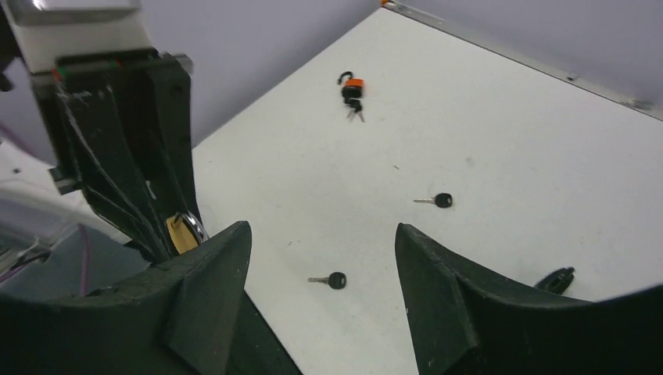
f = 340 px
distance, fingertips to the small key seen at 335,280 (cm): 40.6
